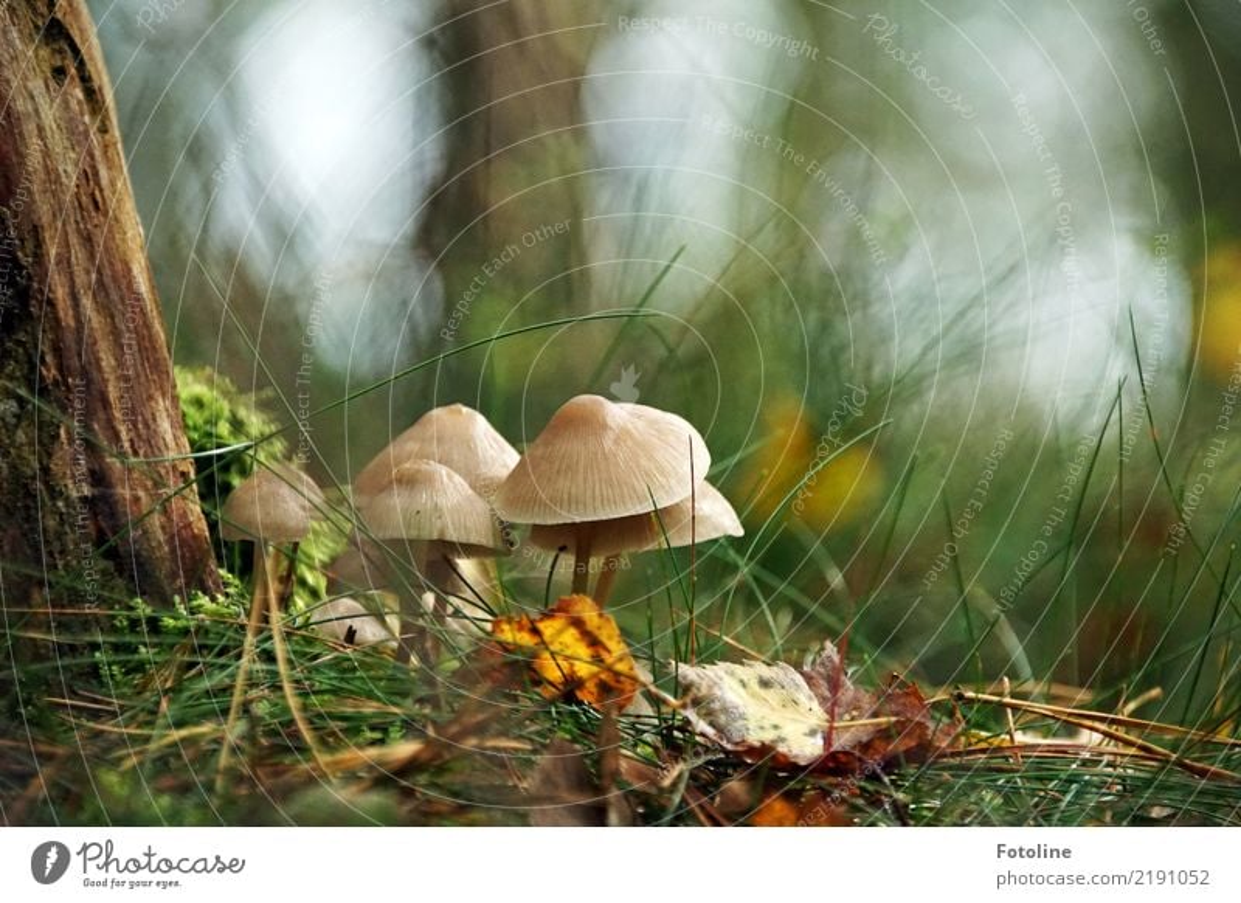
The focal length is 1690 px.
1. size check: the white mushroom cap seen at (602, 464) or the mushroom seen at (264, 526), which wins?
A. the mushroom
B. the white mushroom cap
A
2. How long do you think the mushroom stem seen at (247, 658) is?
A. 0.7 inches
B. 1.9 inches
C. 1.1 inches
B
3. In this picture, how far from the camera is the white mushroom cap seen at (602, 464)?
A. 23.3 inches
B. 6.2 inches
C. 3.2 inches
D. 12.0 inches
D
